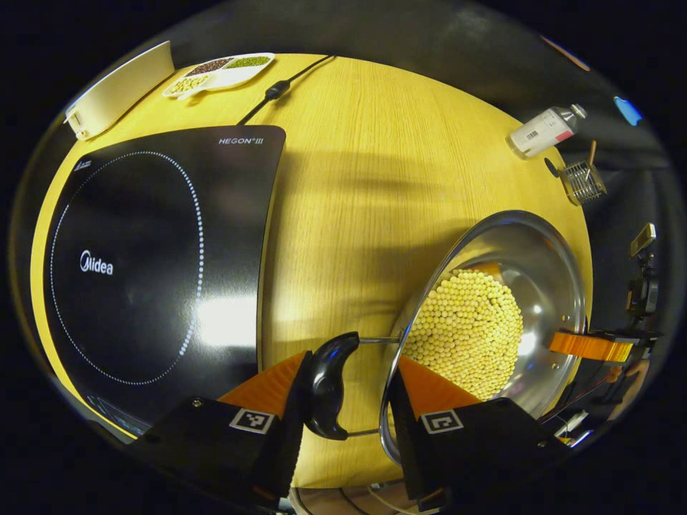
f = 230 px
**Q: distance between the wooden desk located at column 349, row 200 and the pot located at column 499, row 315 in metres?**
That's roughly 0.194 meters.

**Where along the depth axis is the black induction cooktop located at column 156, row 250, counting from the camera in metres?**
About 0.110 meters from the camera.

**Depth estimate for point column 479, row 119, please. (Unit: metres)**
That's 0.264 meters.

